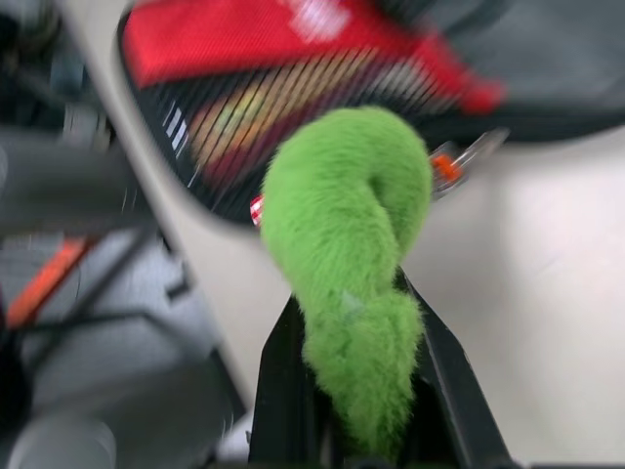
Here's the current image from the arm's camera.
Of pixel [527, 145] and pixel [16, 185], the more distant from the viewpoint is pixel [16, 185].
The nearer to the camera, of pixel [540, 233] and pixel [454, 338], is pixel [454, 338].
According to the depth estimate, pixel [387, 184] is 7.3 cm from the camera.
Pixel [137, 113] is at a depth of 16.9 cm.
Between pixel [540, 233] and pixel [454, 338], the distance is 13.0 cm.
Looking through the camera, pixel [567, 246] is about 16.8 cm away.
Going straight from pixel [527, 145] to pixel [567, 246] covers 4.8 cm.
